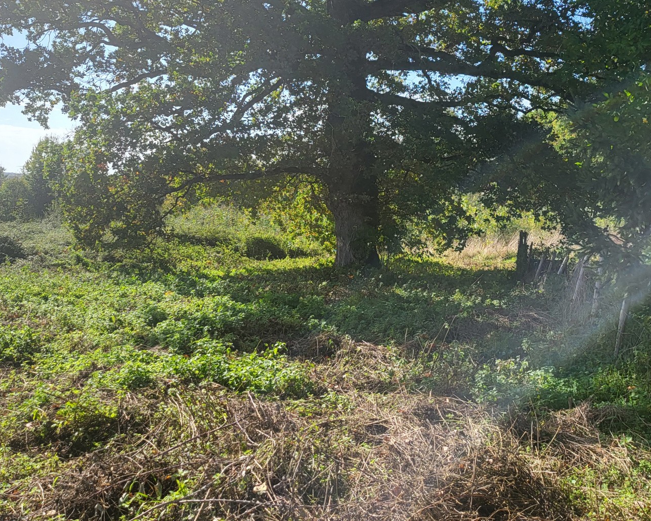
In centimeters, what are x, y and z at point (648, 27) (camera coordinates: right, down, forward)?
(351, -253, 626)

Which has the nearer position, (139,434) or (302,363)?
(139,434)

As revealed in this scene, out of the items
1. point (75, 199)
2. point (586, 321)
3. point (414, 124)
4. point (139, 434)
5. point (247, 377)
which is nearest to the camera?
point (139, 434)

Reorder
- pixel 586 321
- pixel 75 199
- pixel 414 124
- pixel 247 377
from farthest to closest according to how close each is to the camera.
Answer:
pixel 75 199 > pixel 414 124 > pixel 586 321 > pixel 247 377

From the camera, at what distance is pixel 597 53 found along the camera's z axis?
928cm

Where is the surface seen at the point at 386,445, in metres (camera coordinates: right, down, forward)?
(0.47, 1.41, 4.66)

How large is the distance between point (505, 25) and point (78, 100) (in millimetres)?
10074

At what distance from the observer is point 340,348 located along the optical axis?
7.78 meters

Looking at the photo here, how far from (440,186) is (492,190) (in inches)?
47.2

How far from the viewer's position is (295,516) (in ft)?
12.7

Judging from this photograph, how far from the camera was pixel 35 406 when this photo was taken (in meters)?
5.45

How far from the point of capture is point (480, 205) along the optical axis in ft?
47.6

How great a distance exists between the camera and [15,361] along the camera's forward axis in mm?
7511

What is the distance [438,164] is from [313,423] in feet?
31.2

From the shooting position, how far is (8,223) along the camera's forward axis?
24155mm

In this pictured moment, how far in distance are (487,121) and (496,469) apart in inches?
404

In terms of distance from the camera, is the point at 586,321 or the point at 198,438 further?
the point at 586,321

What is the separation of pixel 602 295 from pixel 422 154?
6128mm

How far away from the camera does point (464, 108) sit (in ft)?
43.5

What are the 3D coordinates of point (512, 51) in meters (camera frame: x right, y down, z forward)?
(4.48, -5.00, 13.94)

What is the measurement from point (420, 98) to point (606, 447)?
449 inches

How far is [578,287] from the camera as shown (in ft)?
28.8

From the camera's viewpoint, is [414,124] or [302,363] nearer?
[302,363]
